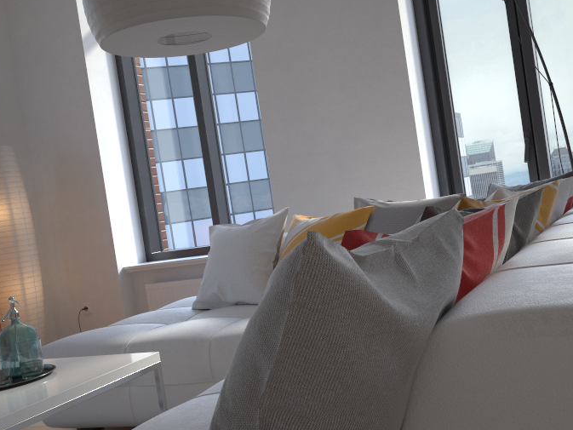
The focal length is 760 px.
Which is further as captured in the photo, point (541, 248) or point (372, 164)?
point (372, 164)

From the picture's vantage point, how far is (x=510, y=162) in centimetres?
464

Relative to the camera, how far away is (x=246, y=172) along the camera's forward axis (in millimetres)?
5453

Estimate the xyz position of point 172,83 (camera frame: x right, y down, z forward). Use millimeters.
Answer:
(-844, -973, 5664)

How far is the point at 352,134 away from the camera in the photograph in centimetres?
459

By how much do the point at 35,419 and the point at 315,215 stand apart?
2.84m

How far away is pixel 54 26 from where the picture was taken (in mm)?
5501

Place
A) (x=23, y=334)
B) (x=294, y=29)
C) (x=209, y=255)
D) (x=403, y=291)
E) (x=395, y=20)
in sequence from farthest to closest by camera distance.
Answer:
(x=294, y=29), (x=395, y=20), (x=209, y=255), (x=23, y=334), (x=403, y=291)

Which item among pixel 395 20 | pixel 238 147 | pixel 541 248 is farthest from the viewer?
pixel 238 147

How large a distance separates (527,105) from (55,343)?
3.00 m

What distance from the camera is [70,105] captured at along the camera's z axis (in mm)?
5496

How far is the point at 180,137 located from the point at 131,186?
20.5 inches

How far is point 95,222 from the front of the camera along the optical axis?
5481mm

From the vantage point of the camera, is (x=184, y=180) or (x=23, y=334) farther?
(x=184, y=180)

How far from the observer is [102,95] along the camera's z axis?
5.53 m

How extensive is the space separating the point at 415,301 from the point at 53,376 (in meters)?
1.85

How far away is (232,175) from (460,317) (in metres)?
4.67

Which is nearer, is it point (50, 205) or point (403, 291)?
point (403, 291)

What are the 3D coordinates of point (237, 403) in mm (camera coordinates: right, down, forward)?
(-53, 203, 818)

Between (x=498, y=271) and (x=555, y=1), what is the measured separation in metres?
3.72

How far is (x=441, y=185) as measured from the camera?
4716mm

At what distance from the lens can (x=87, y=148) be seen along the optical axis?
5460mm

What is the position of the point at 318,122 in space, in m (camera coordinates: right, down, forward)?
(0.20, -0.57, 4.68)
